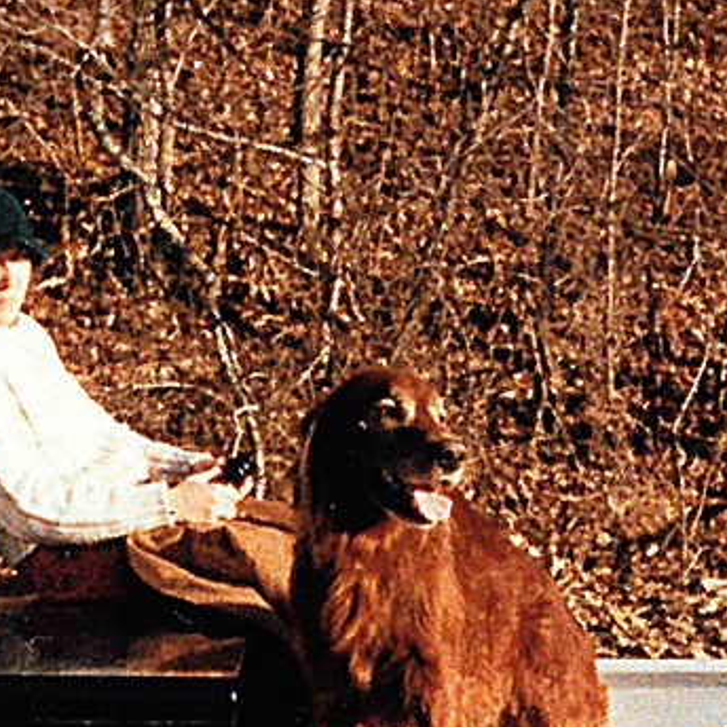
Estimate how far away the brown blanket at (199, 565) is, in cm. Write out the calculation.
Endpoints: (125, 555), (292, 555)
Real span ≈ 36.6 cm
Span in pixels = 292 - 125 = 167 px
Focal length ≈ 1900 px
Distance from the camera = focal length * real span / span in pixels = 1900 * 36.6 / 167 = 416.4 cm
